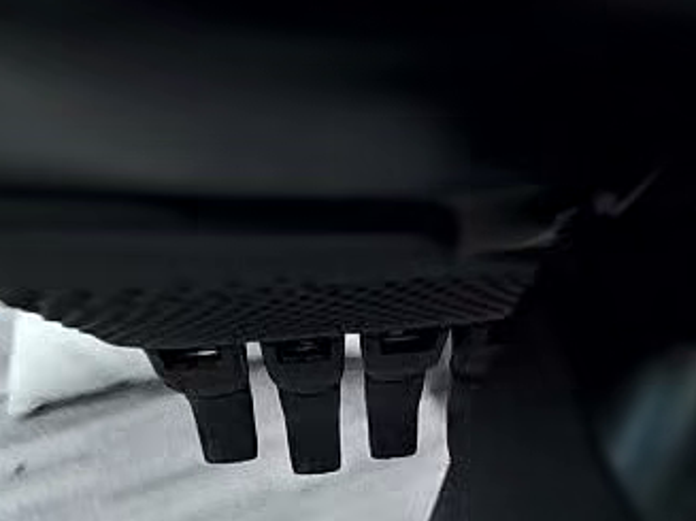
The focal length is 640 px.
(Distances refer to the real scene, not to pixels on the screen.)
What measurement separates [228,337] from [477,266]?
1.82 inches

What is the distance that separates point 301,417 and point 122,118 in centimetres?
10.8

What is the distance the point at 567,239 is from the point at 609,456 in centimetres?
2.4

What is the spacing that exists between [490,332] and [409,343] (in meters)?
0.018

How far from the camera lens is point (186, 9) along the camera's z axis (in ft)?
0.168

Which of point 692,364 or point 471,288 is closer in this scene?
point 692,364

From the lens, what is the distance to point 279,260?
0.232 feet

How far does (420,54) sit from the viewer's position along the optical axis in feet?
0.169

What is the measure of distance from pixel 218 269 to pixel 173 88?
0.82 inches

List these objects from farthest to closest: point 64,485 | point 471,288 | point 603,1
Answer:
point 64,485 > point 471,288 > point 603,1

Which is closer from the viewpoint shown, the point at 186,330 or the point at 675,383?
the point at 675,383

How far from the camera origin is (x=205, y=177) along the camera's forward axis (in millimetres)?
64

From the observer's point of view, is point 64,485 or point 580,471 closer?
point 580,471

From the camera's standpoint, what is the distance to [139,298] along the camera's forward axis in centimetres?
7.9

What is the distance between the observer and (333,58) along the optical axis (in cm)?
5.3

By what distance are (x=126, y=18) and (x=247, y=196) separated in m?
0.018

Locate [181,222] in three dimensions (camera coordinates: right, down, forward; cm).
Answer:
(-1.7, -0.4, 6.8)

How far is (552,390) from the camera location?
0.065m

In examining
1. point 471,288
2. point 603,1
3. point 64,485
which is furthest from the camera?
point 64,485

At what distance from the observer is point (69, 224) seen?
0.222 feet

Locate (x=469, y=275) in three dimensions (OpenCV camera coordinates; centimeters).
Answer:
(1.4, 0.2, 7.5)

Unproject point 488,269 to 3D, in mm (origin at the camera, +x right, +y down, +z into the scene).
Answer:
(16, 1, 73)

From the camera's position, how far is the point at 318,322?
9.3cm
